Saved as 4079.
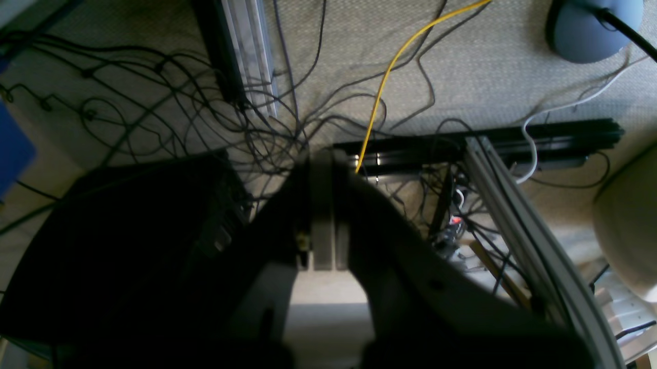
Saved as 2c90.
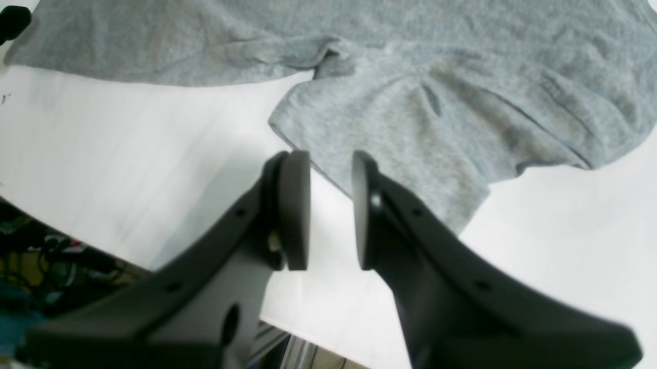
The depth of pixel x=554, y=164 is 19cm.
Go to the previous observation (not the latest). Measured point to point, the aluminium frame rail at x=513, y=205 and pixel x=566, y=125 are 36cm apart.
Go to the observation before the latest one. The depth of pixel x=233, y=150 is 80cm.
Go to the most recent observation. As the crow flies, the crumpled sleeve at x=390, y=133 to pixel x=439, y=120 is 4cm.
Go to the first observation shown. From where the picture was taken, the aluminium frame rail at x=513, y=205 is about 58cm away.
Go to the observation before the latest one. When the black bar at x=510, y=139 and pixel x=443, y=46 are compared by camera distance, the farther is the black bar at x=510, y=139.
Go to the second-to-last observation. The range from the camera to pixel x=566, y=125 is 74cm.
